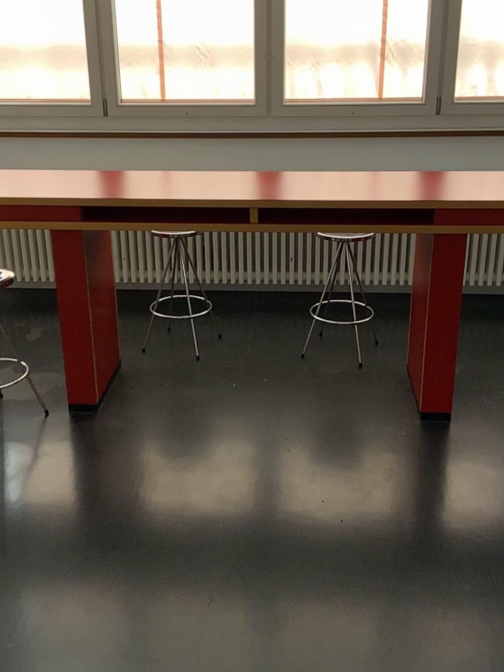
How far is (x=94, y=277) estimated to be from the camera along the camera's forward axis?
315cm

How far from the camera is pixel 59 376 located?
11.6 ft

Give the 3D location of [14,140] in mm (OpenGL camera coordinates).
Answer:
(-1289, 1061, -4363)

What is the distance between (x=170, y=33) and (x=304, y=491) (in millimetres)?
2659

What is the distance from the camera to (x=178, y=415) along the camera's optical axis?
129 inches

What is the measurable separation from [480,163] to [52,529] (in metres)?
2.87

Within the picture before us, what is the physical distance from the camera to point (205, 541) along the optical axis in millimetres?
2532

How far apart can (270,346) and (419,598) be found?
178cm

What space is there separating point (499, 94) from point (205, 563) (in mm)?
3026

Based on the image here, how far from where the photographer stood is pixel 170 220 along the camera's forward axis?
9.67 feet

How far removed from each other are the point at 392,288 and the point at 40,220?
87.0 inches

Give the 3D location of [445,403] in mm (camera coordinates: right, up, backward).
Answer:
(758, -264, -3210)

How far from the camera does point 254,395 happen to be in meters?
3.43

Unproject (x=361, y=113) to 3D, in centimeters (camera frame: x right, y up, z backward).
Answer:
(58, 118, -427)

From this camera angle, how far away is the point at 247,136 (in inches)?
171

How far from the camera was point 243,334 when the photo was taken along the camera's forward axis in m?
4.02

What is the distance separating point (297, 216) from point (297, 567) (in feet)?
3.94

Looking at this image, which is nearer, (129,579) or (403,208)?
(129,579)

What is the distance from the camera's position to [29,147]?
4.37m
